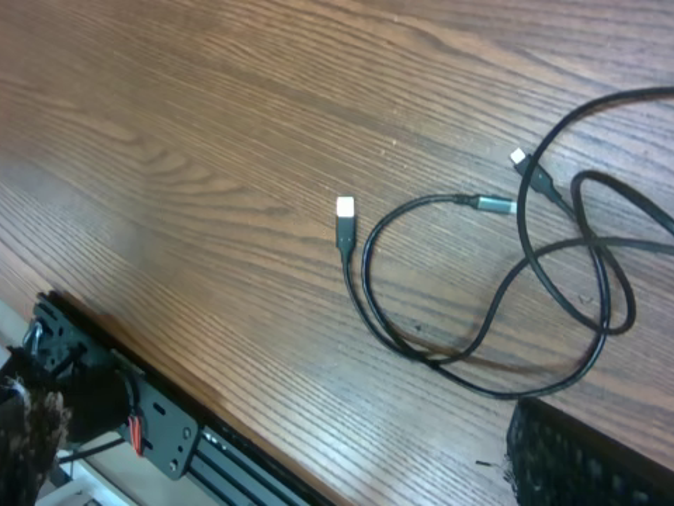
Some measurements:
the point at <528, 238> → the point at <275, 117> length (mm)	212
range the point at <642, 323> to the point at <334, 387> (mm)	211
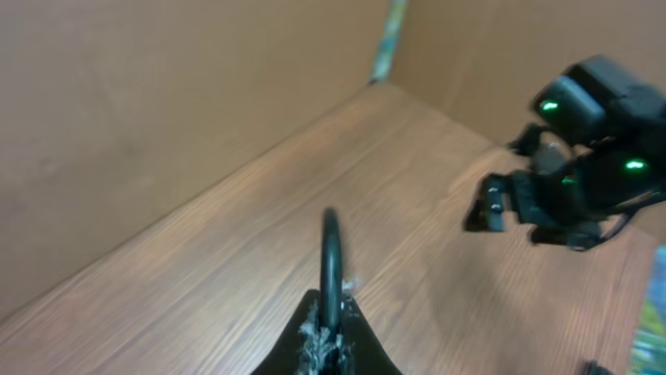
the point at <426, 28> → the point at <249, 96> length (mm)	515
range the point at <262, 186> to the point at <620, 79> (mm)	615
